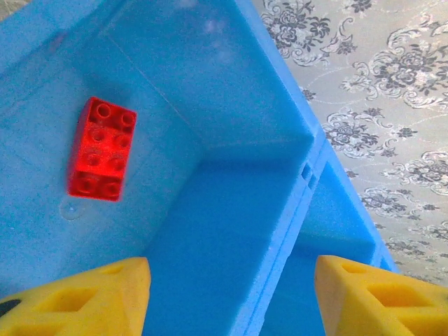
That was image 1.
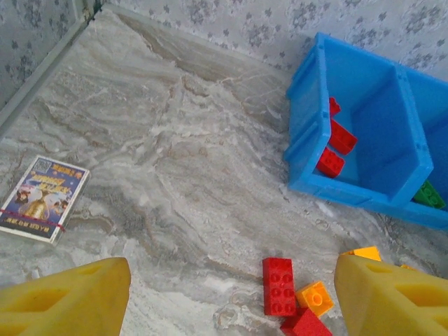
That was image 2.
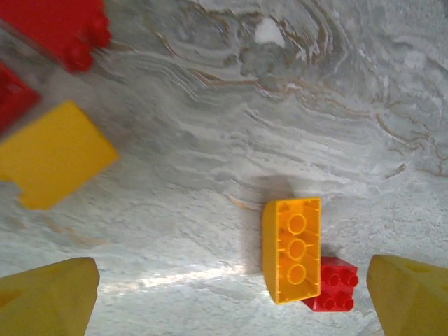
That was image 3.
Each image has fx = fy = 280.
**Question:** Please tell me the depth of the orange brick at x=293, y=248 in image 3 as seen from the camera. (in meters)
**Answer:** About 0.176 m

